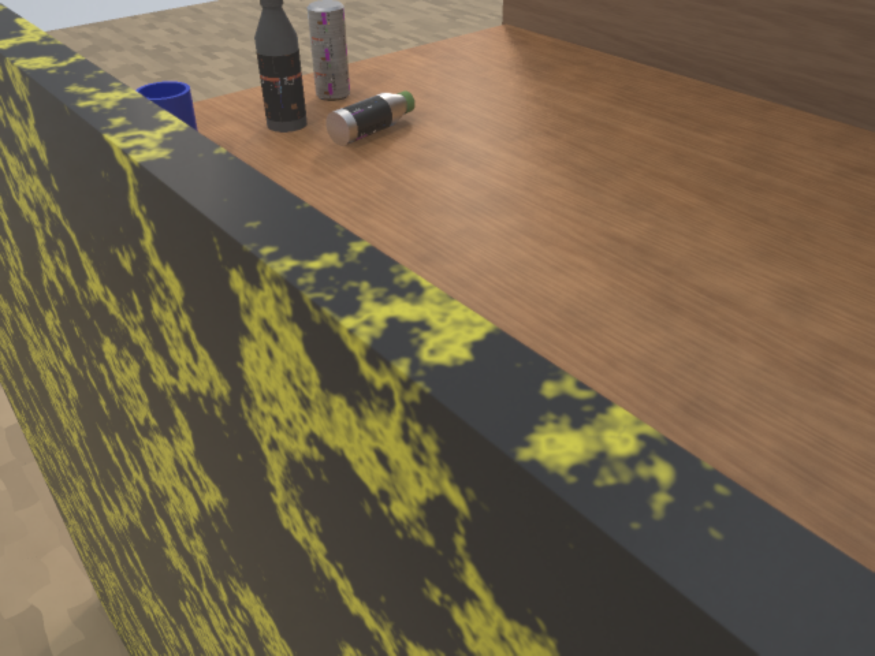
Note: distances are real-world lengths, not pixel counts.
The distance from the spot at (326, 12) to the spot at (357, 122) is 198 millimetres.
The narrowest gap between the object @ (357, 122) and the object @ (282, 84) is 60 millimetres.
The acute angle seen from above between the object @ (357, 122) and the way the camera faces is 41 deg.
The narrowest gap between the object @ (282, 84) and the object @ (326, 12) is 73 millimetres.
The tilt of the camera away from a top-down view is 54 deg.
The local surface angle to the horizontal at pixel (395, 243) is 0 deg.
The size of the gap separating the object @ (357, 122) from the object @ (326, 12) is 102 millimetres.
